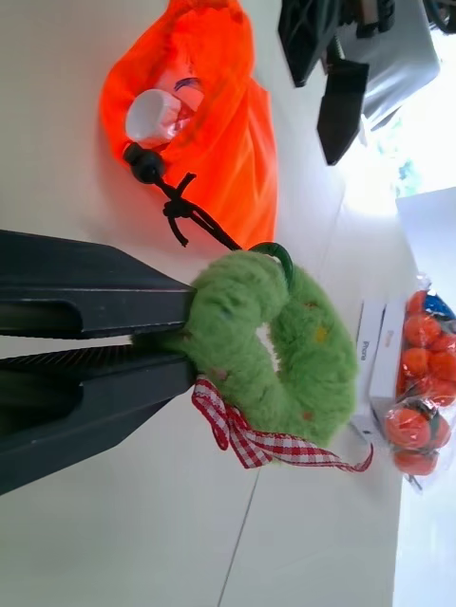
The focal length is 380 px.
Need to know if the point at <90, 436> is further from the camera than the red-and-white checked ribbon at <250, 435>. No.
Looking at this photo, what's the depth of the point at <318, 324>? Approx. 10.9 centimeters.
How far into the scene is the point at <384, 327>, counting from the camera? Approx. 52.8 centimeters.
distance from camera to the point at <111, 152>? Approx. 22.7 centimeters.
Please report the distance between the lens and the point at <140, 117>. Approx. 21.8 centimeters.
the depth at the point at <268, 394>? Approx. 9.1 centimeters.
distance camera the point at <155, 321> Approx. 7.1 centimeters.
